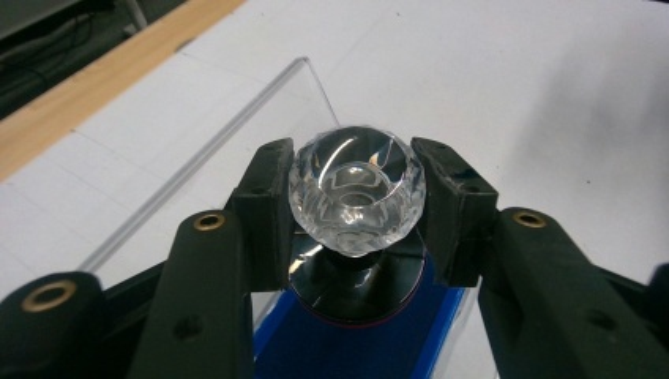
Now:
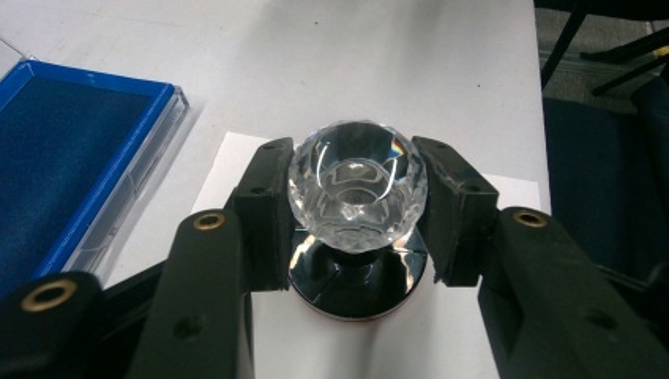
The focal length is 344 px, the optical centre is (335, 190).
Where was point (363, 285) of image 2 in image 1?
moved
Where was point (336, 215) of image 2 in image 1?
moved
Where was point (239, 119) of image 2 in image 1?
hidden
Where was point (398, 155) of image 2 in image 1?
moved
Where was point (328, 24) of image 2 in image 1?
[599, 185]
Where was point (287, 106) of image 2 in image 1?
hidden
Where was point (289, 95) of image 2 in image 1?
hidden
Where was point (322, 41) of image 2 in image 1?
[596, 203]
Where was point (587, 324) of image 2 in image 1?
on the gripper
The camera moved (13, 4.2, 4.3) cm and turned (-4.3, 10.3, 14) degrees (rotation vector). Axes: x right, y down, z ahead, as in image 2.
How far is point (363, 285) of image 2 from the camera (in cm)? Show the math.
Match in image 1: it moved, so can't triangulate
Estimated depth ≈ 10.5 cm
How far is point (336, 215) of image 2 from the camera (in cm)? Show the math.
Match in image 1: it moved, so can't triangulate
Estimated depth ≈ 7.1 cm
